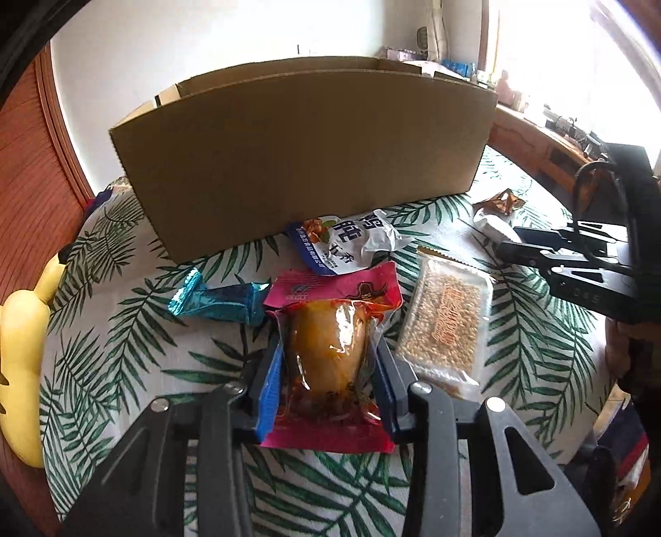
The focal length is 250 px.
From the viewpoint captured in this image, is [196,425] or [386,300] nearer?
[196,425]

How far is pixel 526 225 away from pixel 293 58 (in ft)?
1.187

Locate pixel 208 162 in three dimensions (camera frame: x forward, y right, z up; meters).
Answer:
(0.130, -0.072, 0.067)

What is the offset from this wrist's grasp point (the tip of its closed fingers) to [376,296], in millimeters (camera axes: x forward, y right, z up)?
(1, 25, 23)

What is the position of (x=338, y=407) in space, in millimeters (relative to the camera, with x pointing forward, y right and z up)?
(91, 4, -53)

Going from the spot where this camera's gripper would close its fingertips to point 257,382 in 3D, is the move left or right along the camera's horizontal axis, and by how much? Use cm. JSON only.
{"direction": "left", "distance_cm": 2.4}

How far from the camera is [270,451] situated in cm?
10.3

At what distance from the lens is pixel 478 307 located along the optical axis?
0.134 m

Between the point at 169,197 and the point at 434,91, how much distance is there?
0.647 feet

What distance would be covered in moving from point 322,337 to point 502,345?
126 mm

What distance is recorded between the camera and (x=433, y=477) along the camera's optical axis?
0.131 feet

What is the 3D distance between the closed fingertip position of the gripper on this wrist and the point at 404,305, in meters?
0.057

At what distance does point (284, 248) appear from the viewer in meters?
0.190

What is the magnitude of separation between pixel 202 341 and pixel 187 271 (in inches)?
2.56

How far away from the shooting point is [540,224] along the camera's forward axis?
220 millimetres

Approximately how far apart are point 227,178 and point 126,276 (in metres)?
0.136

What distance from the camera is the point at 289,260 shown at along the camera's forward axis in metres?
0.183

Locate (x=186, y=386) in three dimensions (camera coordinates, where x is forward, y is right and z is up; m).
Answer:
(0.122, -0.084, -0.066)

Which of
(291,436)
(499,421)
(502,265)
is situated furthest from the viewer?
(502,265)

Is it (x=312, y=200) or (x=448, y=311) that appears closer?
(x=448, y=311)

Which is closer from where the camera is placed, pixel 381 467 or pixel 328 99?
pixel 381 467

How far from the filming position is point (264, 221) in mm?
183

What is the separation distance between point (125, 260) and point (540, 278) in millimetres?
386

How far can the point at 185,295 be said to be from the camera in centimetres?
13.9

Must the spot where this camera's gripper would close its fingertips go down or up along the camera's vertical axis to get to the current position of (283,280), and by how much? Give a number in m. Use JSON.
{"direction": "up", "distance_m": 0.031}

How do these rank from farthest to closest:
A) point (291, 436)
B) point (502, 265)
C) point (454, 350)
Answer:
point (502, 265)
point (454, 350)
point (291, 436)

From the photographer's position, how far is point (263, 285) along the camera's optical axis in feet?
0.527
